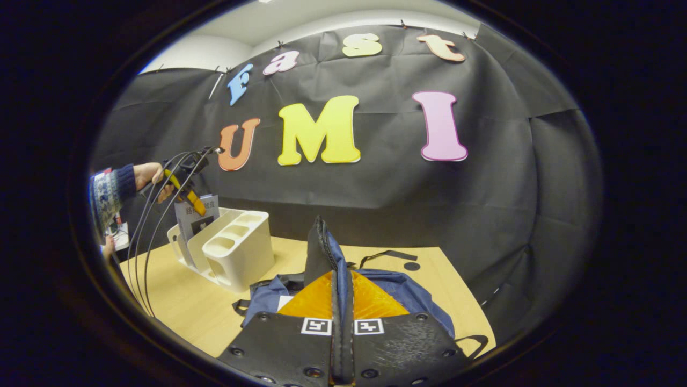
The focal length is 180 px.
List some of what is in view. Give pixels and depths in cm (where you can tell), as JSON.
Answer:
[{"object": "bookshelf", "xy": [241, 252], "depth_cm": 37.4}, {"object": "wooden table", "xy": [182, 301]}, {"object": "book", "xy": [197, 217]}]

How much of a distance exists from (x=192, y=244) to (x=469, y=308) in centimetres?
78.4

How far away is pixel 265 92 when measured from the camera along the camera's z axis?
660 mm

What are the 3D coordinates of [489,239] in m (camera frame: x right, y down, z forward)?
(0.575, 0.131, 0.488)

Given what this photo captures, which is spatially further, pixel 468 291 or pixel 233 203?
pixel 233 203

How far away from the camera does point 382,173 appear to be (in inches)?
22.35

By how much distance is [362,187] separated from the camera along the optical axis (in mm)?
605

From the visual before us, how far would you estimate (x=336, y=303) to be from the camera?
0.091m

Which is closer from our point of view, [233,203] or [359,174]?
[359,174]

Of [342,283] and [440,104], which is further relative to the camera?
[440,104]

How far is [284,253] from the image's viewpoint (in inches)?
24.90

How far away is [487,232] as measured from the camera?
48.8cm

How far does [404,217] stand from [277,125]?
693 mm

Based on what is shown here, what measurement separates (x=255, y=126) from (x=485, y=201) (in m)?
1.064

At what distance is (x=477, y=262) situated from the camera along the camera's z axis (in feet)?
1.714

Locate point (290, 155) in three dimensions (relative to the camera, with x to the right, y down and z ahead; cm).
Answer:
(-20.5, -25.9, 68.2)

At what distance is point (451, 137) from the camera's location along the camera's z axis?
1.423 ft

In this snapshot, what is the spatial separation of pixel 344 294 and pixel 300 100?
813mm
